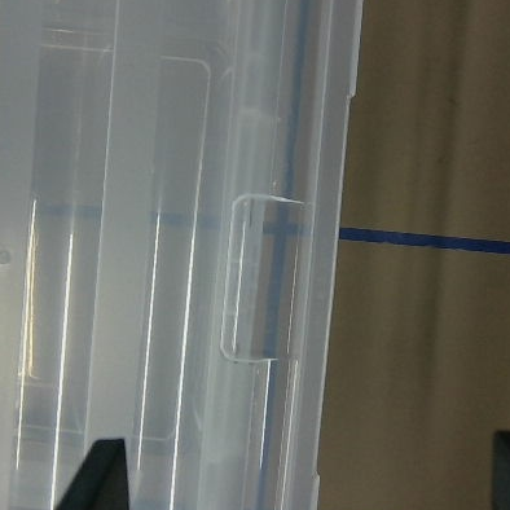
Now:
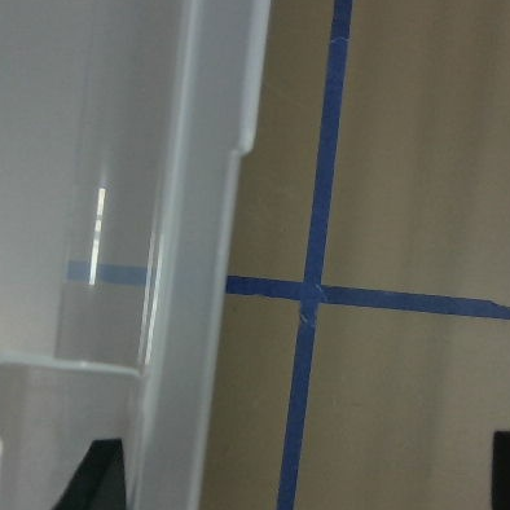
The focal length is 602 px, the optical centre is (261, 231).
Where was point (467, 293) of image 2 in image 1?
out of view
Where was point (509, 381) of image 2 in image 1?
out of view
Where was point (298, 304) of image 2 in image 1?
out of view
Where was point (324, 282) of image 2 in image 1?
out of view
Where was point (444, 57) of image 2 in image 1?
out of view
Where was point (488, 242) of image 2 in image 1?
out of view
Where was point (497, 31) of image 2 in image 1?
out of view
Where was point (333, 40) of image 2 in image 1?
out of view
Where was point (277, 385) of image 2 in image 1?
out of view
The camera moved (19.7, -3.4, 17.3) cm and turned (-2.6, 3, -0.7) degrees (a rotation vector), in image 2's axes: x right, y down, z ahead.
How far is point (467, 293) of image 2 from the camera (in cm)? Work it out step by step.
Match in image 1: out of view, so can't triangulate
Depth by eye: about 33.4 cm
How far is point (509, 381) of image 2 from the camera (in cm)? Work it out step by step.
Match in image 1: out of view, so can't triangulate
Depth by eye: about 34.1 cm
